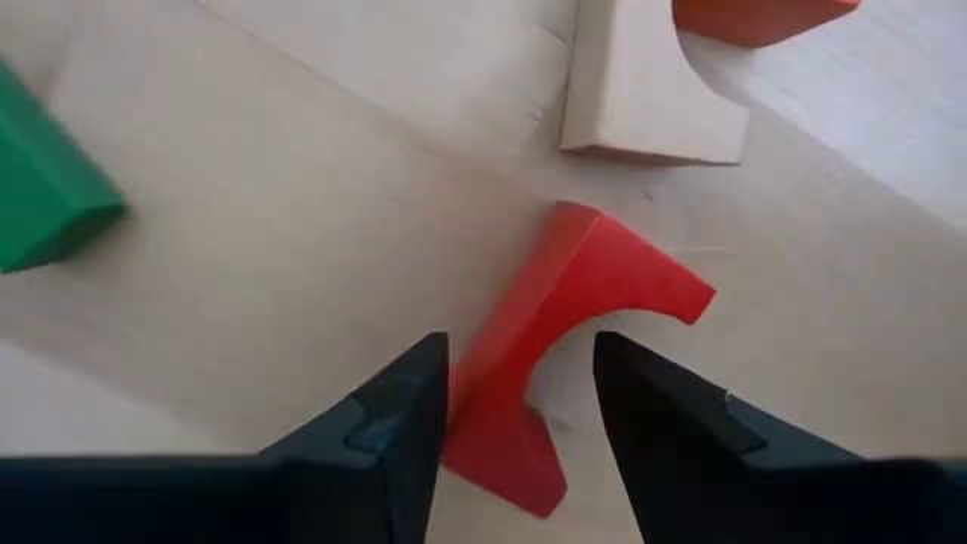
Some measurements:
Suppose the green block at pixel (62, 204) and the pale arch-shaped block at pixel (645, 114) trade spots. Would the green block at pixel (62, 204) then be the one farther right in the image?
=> Yes
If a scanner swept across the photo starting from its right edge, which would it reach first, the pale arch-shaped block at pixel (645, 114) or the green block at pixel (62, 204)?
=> The pale arch-shaped block
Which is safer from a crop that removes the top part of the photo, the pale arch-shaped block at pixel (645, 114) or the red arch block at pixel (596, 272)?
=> The red arch block
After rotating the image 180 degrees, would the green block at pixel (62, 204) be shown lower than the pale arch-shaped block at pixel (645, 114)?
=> No
